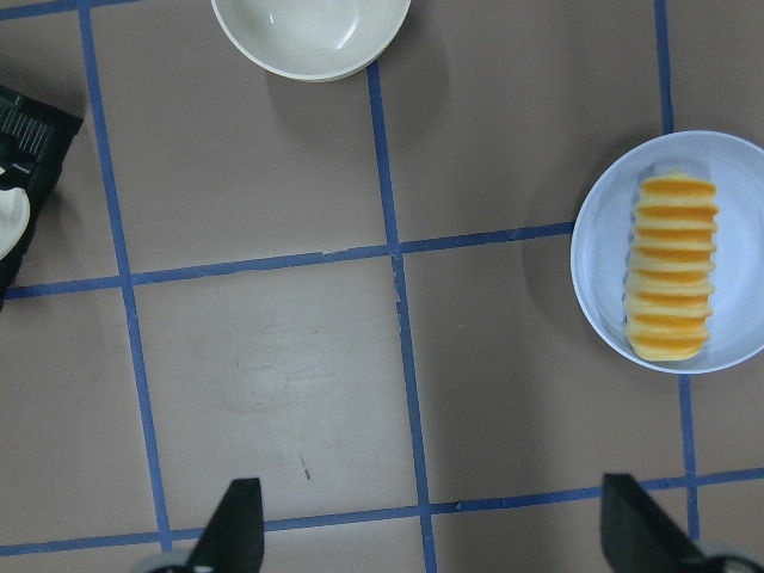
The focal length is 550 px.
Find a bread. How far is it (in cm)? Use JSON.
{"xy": [670, 289], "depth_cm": 43.6}
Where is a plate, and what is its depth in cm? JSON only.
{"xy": [722, 158], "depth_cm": 45.9}
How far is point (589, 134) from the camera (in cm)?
47.0
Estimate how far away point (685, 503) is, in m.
0.498
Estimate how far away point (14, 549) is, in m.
0.515
